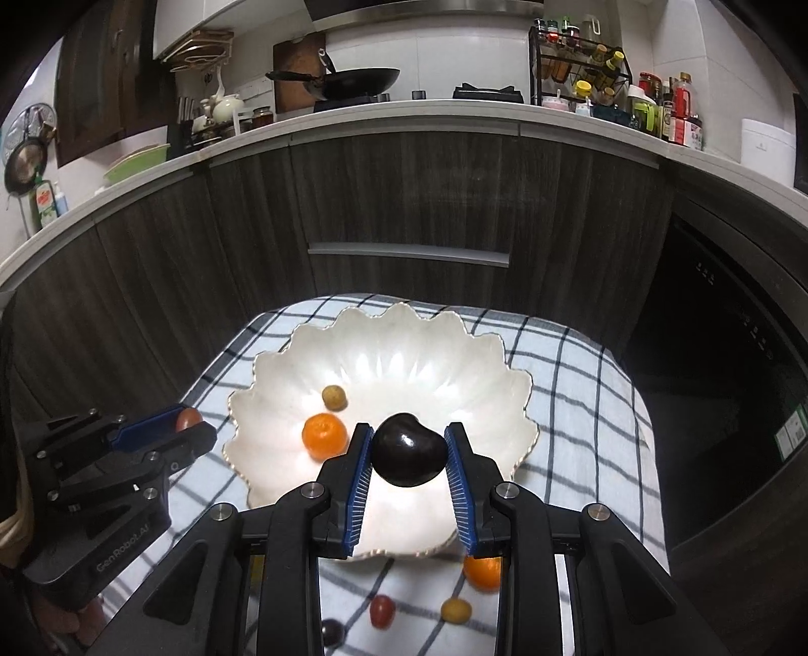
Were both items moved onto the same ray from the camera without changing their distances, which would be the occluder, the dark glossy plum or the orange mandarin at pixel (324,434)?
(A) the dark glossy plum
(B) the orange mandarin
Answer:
(A) the dark glossy plum
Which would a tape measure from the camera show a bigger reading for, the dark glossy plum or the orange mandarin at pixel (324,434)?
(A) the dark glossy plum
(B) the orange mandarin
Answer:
(B) the orange mandarin
